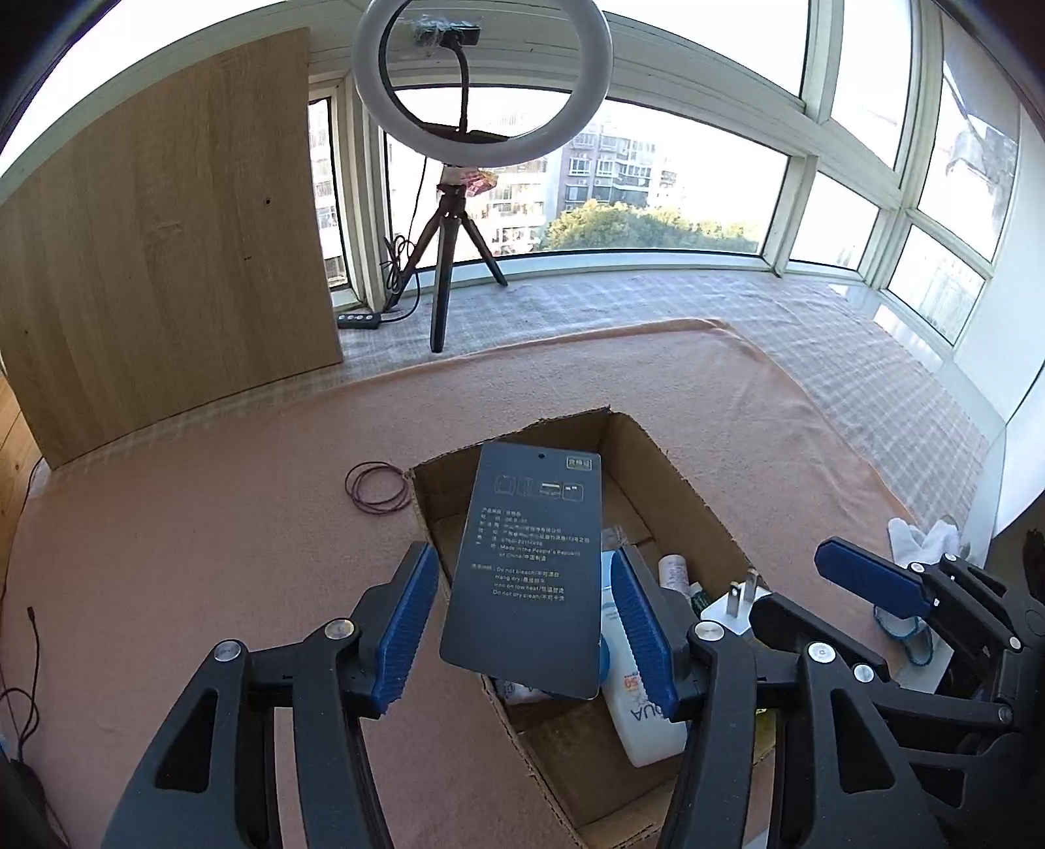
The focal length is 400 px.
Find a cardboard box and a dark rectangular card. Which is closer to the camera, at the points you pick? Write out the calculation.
Cardboard box: at (644, 502), depth: about 30.1 cm
Dark rectangular card: at (524, 614), depth: about 11.5 cm
Compare the depths: 11.5 < 30.1
Answer: dark rectangular card
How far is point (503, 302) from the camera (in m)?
0.545
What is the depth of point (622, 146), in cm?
52.5
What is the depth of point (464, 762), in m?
0.185
